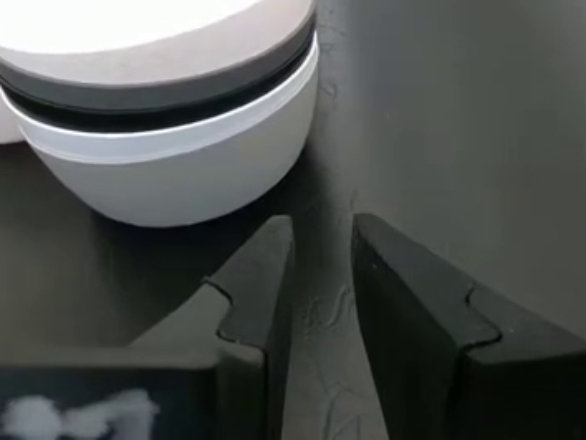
How far is the top white bowl near column 209, row 0 from the end effector fingertips? Round it. 0.12 m
